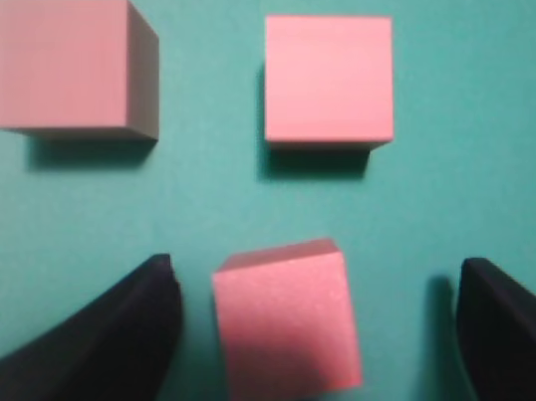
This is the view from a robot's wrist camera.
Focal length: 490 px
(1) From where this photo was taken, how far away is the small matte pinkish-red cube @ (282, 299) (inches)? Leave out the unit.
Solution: 4.2
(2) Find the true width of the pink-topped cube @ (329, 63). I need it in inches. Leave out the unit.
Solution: 1.2
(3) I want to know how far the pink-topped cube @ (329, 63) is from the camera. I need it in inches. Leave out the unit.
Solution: 4.6
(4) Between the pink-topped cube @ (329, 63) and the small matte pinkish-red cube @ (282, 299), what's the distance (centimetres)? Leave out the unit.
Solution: 5.5
